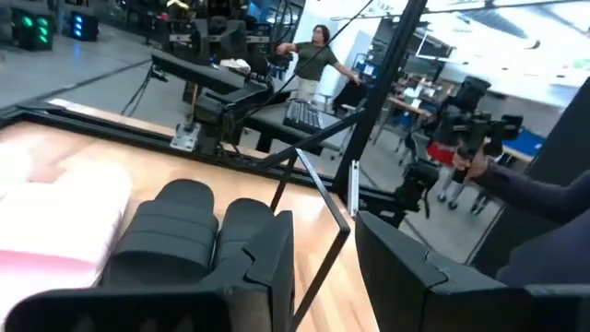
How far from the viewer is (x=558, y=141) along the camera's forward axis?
7.895 ft

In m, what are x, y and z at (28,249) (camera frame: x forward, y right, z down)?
(0.243, -0.221, 0.066)

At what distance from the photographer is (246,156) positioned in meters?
0.784

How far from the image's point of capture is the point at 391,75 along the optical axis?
2.321ft

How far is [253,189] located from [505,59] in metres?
5.400

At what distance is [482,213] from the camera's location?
4.041 m

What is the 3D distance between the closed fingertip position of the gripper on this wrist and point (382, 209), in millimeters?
800

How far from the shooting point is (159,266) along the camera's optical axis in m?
0.284

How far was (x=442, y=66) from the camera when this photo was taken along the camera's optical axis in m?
4.881

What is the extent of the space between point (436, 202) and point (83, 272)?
4.183 meters

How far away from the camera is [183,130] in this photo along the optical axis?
79.1 cm

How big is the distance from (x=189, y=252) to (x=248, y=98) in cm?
57.2

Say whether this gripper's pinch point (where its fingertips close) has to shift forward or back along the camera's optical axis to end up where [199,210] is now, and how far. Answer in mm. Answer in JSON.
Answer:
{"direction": "forward", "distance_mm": 227}

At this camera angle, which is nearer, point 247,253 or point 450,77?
point 247,253

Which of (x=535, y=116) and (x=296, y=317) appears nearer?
(x=296, y=317)

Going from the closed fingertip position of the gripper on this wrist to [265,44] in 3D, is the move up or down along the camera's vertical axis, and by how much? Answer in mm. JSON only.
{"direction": "up", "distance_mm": 245}

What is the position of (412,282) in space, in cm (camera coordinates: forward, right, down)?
(6.6, 2.6, 2.5)

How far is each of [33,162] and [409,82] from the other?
4.947 m

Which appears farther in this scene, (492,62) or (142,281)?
(492,62)

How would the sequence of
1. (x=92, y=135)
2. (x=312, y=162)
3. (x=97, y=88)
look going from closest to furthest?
(x=92, y=135)
(x=312, y=162)
(x=97, y=88)

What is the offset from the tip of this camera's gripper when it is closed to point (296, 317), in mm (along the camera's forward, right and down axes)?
(196, -11, 133)

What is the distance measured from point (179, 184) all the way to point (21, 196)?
17.5 centimetres

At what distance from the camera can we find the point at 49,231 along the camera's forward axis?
26.0 cm

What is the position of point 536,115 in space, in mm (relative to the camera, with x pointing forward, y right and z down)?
(4240, 3430, -769)

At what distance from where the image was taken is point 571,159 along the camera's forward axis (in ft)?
7.512

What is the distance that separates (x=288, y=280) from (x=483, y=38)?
572.2cm

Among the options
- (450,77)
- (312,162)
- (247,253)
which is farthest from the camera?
(450,77)
